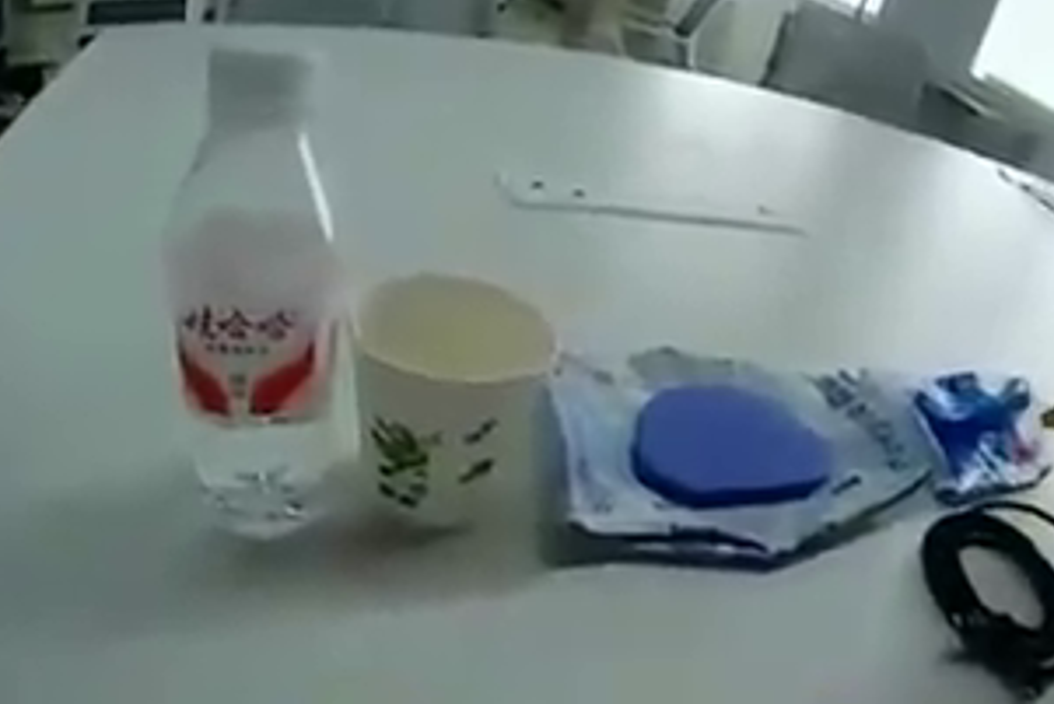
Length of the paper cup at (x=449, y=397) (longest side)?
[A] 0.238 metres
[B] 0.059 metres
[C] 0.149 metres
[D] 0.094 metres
[D]
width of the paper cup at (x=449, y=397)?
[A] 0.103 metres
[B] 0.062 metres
[B]
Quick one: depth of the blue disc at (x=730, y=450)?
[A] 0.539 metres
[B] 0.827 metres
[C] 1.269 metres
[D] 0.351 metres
[D]
